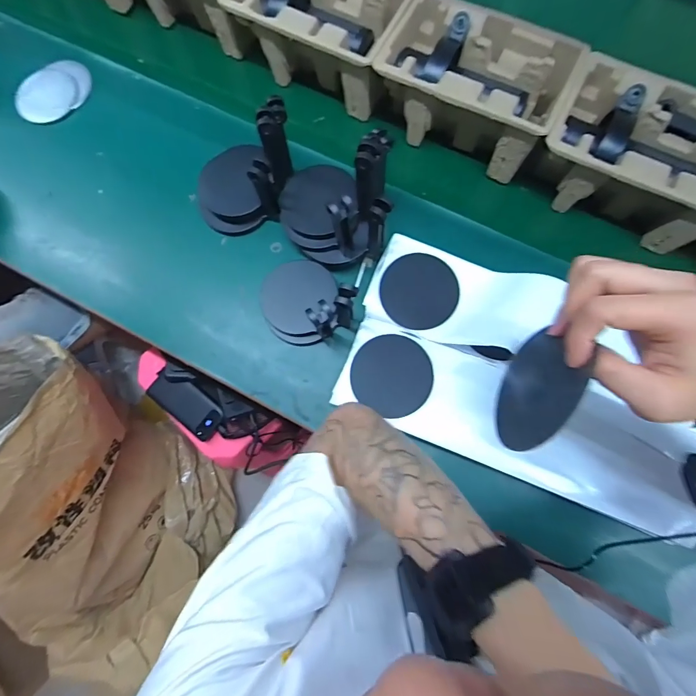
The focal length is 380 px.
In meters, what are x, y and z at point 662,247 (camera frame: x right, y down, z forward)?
(0.411, -0.131, 0.502)

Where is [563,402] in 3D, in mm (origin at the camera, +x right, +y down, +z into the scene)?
(129, 33, 230)

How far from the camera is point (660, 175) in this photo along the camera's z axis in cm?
42.0

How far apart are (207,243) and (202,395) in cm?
32.0

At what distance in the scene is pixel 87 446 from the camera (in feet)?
2.26

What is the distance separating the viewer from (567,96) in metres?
0.45

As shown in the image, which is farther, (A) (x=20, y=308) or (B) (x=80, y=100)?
(A) (x=20, y=308)

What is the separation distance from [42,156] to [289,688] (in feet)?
2.40

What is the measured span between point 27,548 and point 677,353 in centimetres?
92.9

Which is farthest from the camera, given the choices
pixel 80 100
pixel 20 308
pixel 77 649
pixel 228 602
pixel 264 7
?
pixel 77 649

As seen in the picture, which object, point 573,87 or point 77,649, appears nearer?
point 573,87

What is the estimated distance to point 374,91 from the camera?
0.51 m

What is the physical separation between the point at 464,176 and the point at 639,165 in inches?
8.71

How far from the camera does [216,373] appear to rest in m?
0.50

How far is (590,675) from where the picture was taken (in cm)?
18.5

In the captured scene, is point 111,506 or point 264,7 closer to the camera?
point 264,7

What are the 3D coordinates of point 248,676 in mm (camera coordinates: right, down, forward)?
(-54, 177, 207)

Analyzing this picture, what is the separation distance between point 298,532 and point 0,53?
0.85 m

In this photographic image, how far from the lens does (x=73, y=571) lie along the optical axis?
2.467 ft

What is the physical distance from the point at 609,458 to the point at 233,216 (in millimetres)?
546

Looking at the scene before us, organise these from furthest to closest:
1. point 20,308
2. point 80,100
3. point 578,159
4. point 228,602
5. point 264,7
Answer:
point 20,308, point 80,100, point 264,7, point 578,159, point 228,602

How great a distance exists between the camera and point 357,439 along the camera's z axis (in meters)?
0.30

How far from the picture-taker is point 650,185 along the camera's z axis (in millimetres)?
414
